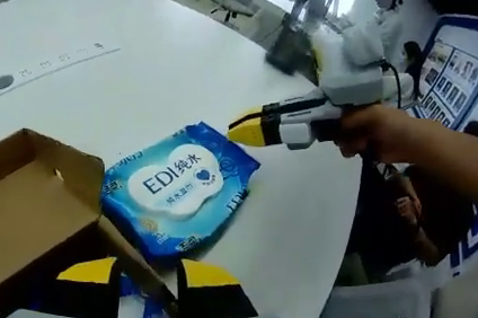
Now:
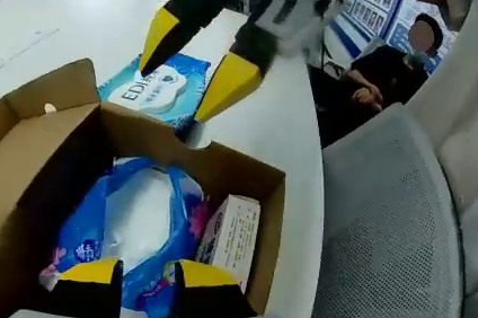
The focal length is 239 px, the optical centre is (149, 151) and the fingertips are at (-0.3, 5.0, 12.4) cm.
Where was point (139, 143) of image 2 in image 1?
[127, 268]
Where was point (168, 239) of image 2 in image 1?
out of view
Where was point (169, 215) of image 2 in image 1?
out of view
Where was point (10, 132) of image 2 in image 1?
[25, 167]
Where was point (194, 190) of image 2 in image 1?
out of view
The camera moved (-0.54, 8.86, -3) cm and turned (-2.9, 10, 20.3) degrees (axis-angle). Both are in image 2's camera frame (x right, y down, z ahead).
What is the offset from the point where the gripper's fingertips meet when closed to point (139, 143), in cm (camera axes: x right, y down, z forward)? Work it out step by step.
Match in image 1: (127, 268)
Lens distortion: too large to triangulate
Depth ≈ 19.0 cm
Right of the camera = (x - centre x) · depth / focal length = (139 - 149) · 19.0 / 239 = -0.8 cm
Down from the camera = (y - centre y) · depth / focal length = (143 - 151) · 19.0 / 239 = -0.6 cm
Offset = (right, down, depth) - fingertips = (-0.8, -0.6, 19.0) - (-0.3, 5.0, 12.4) = (-0.5, -5.6, 6.6) cm
Would the fingertips close on that exact spot? no
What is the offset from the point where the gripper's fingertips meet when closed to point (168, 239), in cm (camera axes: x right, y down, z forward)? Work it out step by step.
Match in image 1: out of view, so can't triangulate
Depth ≈ 15.0 cm
Right of the camera ≈ 1.2 cm
Down from the camera ≈ 5.9 cm
Offset = (right, down, depth) - fingertips = (1.2, 5.9, 15.0) - (-0.3, 5.0, 12.4) = (1.5, 0.9, 2.6) cm
Would the fingertips close on that exact spot? no
